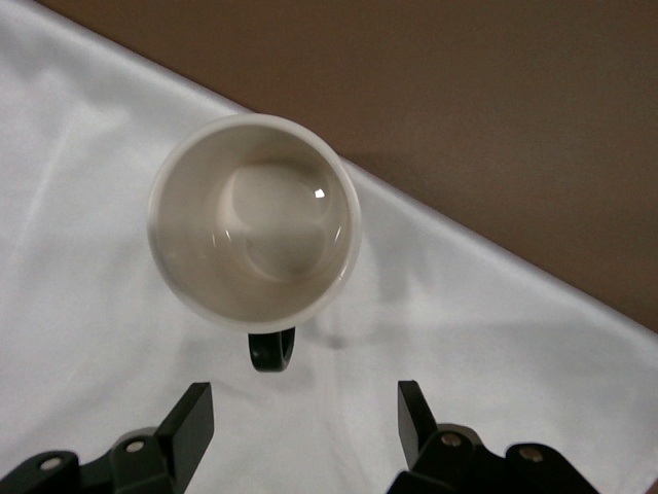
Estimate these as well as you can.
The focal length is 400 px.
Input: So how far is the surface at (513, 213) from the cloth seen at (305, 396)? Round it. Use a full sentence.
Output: The straight-line distance between the surface at (513, 213) and the cloth seen at (305, 396) is 7 in.
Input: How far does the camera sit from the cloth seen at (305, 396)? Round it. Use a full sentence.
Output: The cloth seen at (305, 396) appears at a camera distance of 10 in.
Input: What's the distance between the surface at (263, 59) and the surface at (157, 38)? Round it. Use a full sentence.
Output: As the crow flies, the surface at (263, 59) to the surface at (157, 38) is 3 in.
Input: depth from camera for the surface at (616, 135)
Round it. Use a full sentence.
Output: Relative to the camera, the surface at (616, 135) sits at a depth of 10 in.
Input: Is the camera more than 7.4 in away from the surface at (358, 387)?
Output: Yes
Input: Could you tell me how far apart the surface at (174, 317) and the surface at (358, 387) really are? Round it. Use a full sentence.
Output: A string stretched from the surface at (174, 317) to the surface at (358, 387) would measure 5 in.
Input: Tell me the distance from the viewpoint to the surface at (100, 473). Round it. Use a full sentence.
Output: Measured from the camera, the surface at (100, 473) is 4 in away.
